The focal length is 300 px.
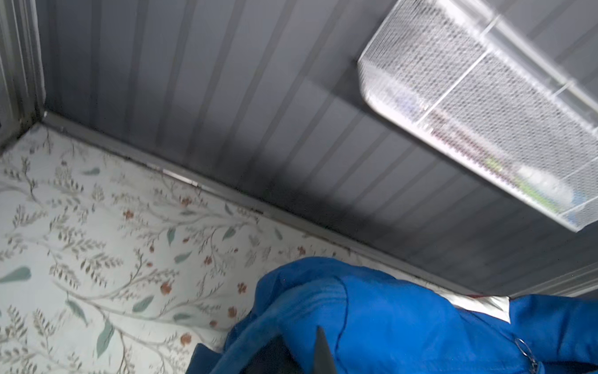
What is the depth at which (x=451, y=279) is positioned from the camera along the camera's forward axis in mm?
820

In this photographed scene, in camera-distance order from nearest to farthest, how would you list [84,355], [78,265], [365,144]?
[84,355]
[78,265]
[365,144]

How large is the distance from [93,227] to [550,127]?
0.612 metres

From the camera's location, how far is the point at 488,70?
284 mm

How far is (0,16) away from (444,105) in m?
0.567

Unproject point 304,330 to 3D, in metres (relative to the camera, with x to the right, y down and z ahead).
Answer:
(0.002, 0.038, 0.088)

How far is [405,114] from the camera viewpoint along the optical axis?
12.88 inches

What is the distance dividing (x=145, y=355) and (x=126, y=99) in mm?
368

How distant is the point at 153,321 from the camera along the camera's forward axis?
430 millimetres

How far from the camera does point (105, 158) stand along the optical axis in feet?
1.706

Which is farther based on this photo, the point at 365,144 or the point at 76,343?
the point at 365,144

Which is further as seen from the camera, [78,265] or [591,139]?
[78,265]

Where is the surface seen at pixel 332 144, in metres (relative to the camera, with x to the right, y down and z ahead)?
(0.059, -0.071, 0.528)

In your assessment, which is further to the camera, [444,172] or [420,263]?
[420,263]

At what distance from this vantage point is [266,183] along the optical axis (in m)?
0.620

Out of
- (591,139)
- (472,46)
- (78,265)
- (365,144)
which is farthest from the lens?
(365,144)

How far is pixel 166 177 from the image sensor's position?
55.8 centimetres

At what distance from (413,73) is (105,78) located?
1.528 feet

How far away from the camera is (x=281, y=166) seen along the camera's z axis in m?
0.579

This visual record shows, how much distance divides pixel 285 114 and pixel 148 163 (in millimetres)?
270

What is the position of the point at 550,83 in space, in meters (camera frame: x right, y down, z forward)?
(0.332, -0.128, 0.381)

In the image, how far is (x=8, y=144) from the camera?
0.463 meters

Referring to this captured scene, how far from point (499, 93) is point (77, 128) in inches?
25.16
